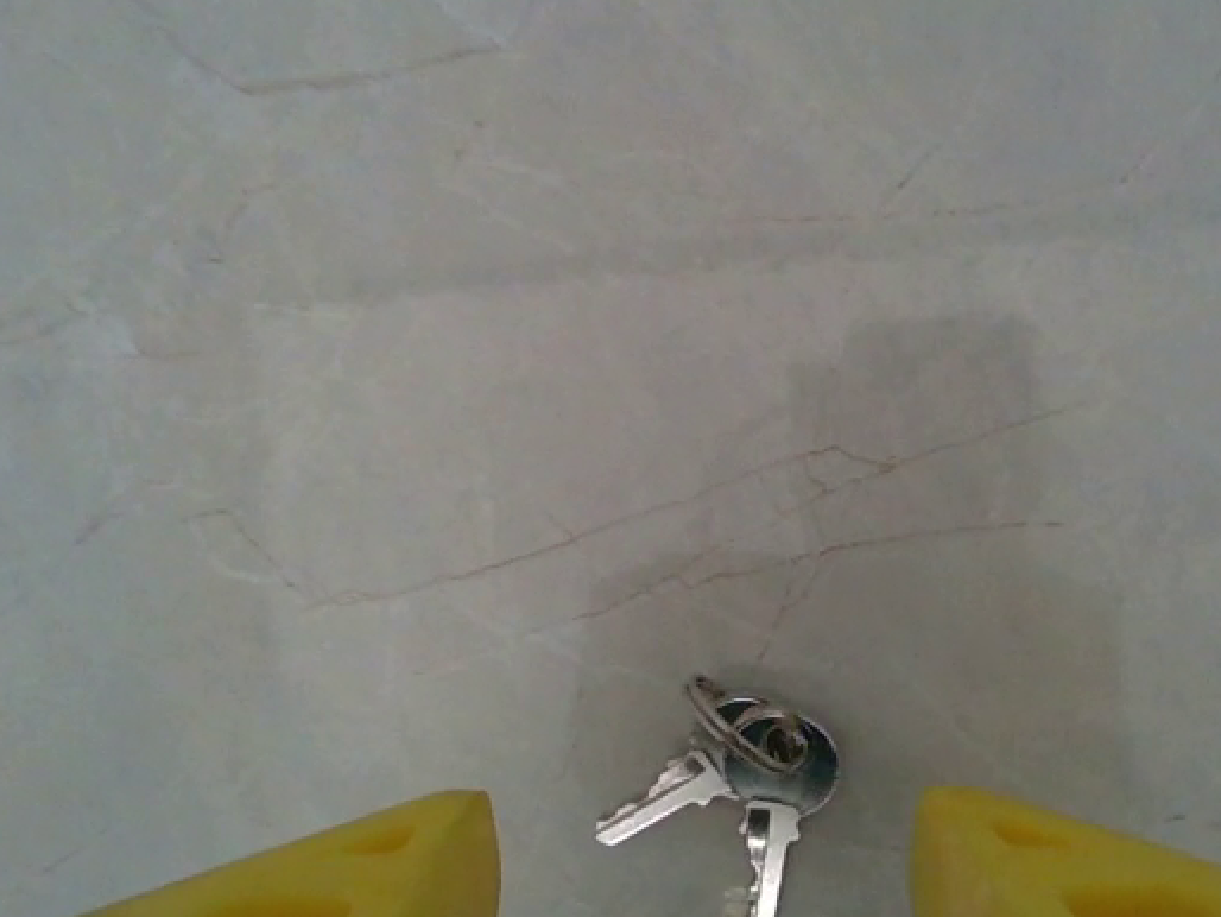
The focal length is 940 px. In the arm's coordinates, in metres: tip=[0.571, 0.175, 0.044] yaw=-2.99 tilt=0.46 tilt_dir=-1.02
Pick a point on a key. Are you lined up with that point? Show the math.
Key: at (692, 780)
Spot straight below the gripper: (733, 765)
Error right in the image ≈ -0.006 m
Error up in the image ≈ -0.003 m
Image right, in the arm's axes = (cos(yaw), sin(yaw)) = (cos(-2.99), sin(-2.99)) = (-0.989, -0.151)
Image up, in the arm's axes = (-sin(yaw), cos(yaw)) = (0.151, -0.989)
Move = error right · image right + error up · image up = -0.006 · (-0.989, -0.151) + (-0.003) · (0.151, -0.989) = (0.005, 0.004) m
Goal = tip + move = (0.571, 0.175) + (0.005, 0.004) = (0.576, 0.179) m
Length of the move = √(0.005² + 0.004²) = 0.006 m
Lined up (within 0.02 m)? 0.006 < 0.02, so yes
